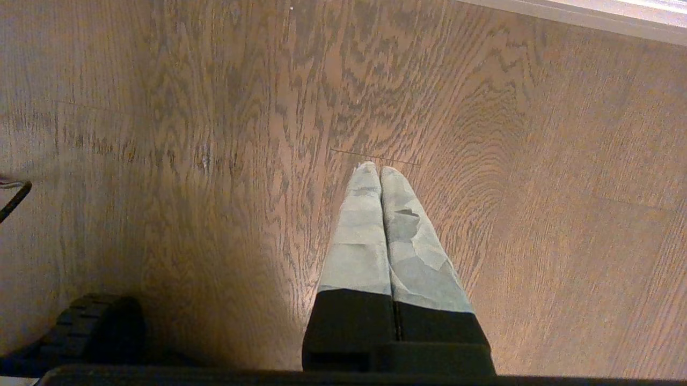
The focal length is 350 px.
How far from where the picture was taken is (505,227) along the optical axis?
0.523m

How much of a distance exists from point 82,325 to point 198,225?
18.7cm

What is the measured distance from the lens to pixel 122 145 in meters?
0.488

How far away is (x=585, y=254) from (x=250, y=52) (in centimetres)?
57.9

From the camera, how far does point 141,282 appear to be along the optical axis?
542 mm

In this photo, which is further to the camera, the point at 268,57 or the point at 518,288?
the point at 518,288

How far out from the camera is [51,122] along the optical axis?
48.0 centimetres

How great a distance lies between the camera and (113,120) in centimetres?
47.9

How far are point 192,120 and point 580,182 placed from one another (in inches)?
22.19

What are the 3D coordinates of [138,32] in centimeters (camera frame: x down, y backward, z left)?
(-21.5, -45.0, 27.2)

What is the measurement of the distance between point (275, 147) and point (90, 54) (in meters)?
0.273

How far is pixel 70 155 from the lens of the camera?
0.492 m

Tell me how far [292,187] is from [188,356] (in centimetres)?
35.1

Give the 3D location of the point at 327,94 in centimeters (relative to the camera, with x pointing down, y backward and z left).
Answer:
(-13.6, -46.8, 2.4)

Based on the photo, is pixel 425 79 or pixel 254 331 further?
pixel 254 331

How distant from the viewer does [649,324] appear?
57.3 cm

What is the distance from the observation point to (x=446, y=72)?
0.458 m

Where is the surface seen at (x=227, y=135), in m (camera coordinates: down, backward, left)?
(-0.083, -0.483, 0.165)

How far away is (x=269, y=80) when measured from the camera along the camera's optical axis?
464 millimetres

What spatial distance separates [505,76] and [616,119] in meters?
0.174

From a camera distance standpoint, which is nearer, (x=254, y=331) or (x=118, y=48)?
(x=118, y=48)
